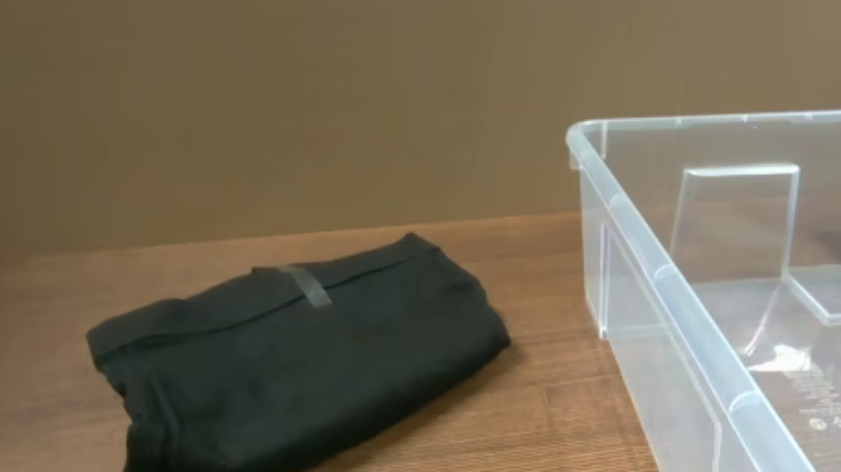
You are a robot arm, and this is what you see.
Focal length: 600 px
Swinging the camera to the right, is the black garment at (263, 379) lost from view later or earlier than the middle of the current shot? earlier
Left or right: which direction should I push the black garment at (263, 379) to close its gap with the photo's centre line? right
